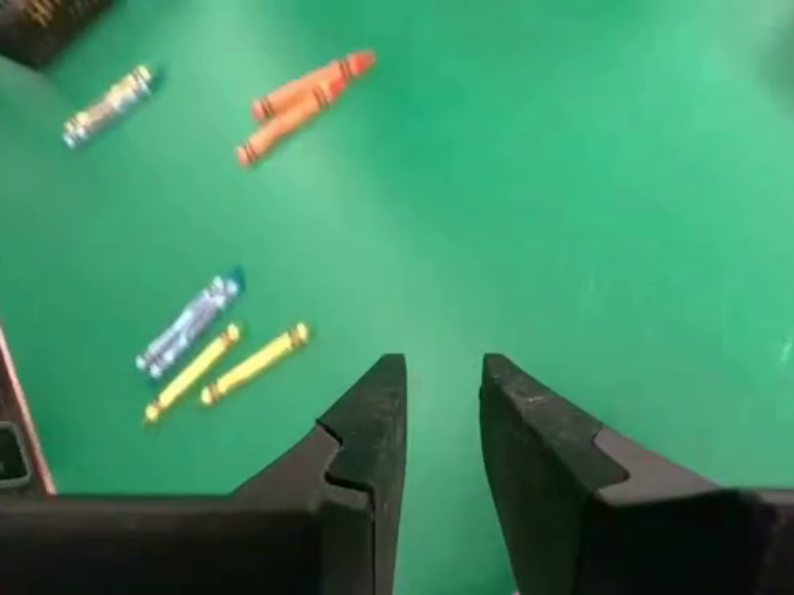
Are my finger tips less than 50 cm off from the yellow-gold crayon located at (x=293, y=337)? Yes.
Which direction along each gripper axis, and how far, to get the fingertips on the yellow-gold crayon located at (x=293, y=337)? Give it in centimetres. In the end effector's own frame, reaching the yellow-gold crayon located at (x=293, y=337) takes a move of 7.6 cm left, 8.4 cm down and 20.0 cm forward.
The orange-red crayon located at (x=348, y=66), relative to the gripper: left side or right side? The orange-red crayon located at (x=348, y=66) is positioned to the gripper's left.
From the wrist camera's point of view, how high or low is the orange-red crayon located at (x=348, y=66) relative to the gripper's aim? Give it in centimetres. In the gripper's frame, the orange-red crayon located at (x=348, y=66) sits relative to its pointing line, up or down, at 7.2 cm up.
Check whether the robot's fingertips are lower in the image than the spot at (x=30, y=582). No.
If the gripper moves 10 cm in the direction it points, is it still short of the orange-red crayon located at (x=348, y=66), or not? Yes.
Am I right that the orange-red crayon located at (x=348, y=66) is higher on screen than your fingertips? Yes.
